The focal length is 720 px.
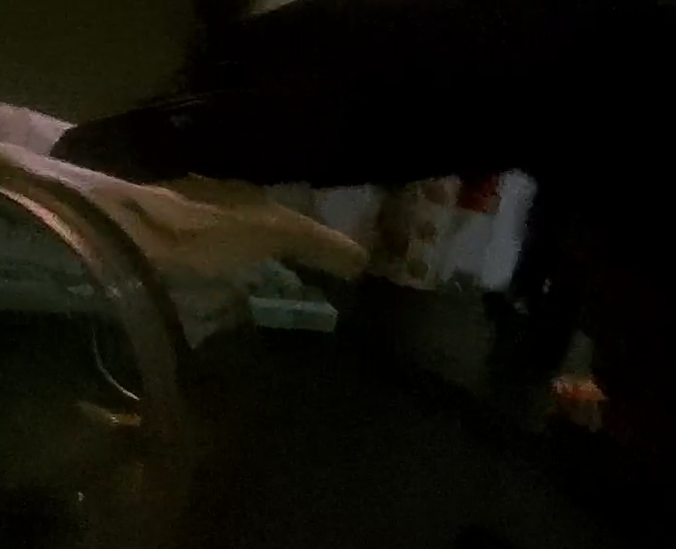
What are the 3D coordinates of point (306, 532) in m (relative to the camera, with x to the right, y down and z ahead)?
(-0.009, 0.085, 0.230)

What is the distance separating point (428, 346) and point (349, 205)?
0.289m

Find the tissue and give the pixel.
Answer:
(5, 125)

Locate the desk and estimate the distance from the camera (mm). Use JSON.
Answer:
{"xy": [332, 461], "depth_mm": 289}

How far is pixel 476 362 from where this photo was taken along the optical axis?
0.504 metres

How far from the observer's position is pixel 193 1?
0.699 m

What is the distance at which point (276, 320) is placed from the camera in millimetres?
453

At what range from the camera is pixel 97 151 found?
0.171m

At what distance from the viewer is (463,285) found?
0.795 m

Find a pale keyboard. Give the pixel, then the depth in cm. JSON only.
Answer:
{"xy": [293, 312], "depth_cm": 45.8}

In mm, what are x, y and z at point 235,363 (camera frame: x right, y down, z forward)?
(-53, 46, 370)

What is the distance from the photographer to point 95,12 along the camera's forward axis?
2.084 feet

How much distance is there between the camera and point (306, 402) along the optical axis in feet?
1.141

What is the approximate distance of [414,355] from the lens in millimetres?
477
